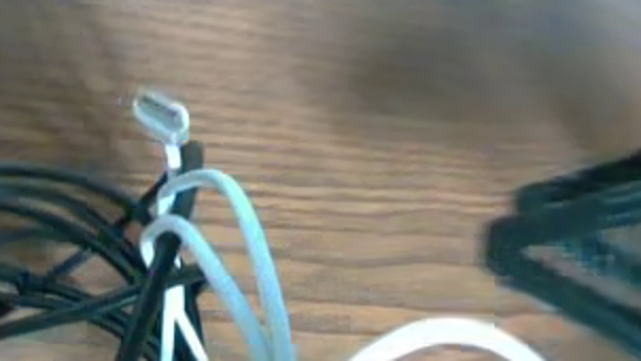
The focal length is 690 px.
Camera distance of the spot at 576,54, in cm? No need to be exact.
Approximately 46 centimetres.
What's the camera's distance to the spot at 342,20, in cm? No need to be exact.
Roughly 36 centimetres.
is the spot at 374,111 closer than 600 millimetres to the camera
yes
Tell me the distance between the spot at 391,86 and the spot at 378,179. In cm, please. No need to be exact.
Somewhere around 5 centimetres.
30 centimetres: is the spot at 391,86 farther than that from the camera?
yes
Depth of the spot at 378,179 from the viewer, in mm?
351 millimetres, roughly.
